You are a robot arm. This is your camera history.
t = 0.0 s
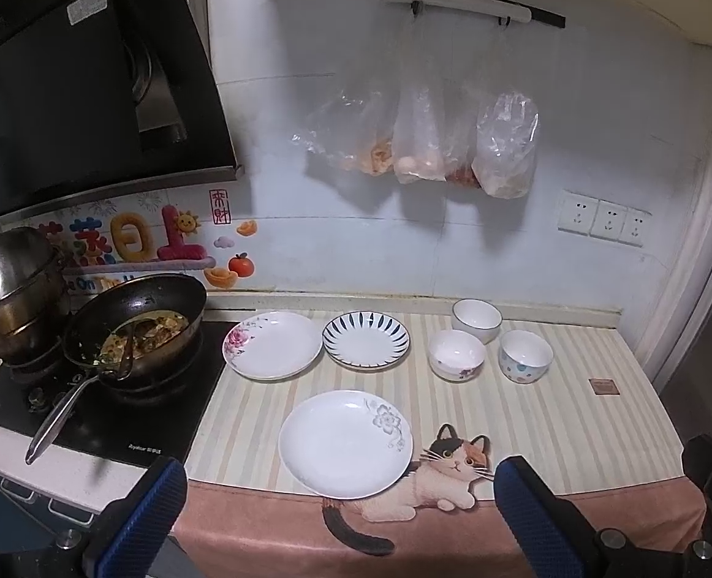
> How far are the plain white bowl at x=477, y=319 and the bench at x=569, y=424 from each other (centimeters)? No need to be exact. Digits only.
33
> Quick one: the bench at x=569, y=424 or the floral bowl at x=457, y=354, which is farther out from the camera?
floral bowl
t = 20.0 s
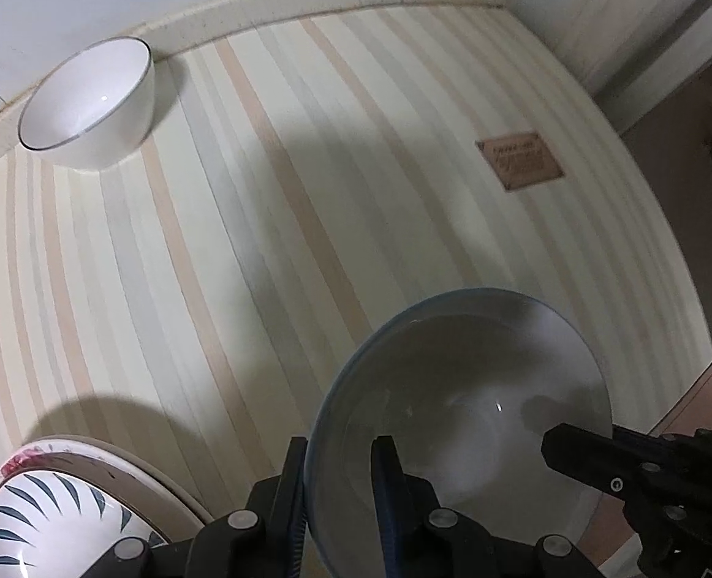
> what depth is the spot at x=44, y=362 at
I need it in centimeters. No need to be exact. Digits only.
19
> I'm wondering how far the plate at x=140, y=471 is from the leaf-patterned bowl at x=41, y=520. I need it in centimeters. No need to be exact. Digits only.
10
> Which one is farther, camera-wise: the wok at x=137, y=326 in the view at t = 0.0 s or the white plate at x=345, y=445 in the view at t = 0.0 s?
wok
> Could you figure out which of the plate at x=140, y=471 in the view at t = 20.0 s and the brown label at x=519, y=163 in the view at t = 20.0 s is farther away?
brown label
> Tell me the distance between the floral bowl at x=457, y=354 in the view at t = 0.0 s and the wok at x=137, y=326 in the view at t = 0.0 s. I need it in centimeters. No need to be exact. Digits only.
67
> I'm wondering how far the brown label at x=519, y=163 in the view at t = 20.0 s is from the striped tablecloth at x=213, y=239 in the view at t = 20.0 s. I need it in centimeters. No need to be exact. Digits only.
23
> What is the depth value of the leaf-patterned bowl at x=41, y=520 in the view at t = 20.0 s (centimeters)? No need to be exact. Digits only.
14
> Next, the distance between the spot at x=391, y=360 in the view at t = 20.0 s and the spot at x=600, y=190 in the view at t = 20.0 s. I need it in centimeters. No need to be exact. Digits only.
27
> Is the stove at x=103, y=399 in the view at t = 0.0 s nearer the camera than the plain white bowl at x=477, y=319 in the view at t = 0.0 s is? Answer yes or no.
yes
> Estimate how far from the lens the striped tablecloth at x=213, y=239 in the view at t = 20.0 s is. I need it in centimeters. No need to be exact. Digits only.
22
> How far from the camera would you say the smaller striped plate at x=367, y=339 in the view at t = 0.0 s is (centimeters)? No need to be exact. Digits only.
80
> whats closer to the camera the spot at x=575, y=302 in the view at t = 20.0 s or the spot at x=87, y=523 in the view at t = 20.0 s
spot at x=87, y=523 in the view at t = 20.0 s
